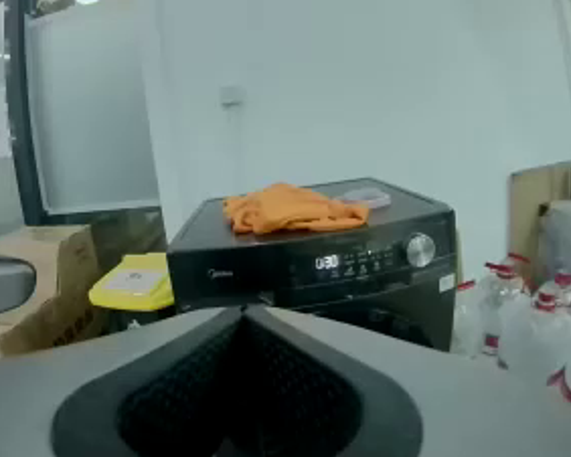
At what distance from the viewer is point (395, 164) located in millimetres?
1345

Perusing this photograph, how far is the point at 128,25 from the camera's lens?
1298 millimetres

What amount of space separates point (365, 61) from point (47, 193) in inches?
77.07

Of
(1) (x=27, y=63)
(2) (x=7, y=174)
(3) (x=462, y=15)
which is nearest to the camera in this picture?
(3) (x=462, y=15)

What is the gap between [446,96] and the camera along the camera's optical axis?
1.267 meters

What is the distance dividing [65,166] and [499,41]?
8.196 ft

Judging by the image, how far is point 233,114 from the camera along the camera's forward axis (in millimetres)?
1221

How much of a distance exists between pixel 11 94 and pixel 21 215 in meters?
0.785

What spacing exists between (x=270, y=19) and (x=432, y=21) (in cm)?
76.3

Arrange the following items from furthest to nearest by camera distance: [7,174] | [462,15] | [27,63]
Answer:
1. [7,174]
2. [27,63]
3. [462,15]

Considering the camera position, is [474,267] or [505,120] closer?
[505,120]

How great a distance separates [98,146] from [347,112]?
4.499 feet

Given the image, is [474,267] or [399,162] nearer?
[399,162]

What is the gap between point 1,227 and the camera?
1.578 m

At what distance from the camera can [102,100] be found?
1.421 m

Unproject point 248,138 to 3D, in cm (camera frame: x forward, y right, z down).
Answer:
(125.8, -15.7, -38.2)

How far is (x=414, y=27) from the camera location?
1.158 meters

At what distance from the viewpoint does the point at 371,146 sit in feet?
4.300

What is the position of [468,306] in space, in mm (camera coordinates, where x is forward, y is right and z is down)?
(1026, 635, 289)

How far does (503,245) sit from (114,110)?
88.96 inches

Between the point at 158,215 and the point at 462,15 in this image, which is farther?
the point at 158,215

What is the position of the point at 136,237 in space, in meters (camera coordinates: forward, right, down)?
(1.723, -0.885, 0.080)

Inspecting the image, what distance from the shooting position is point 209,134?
1.238 meters
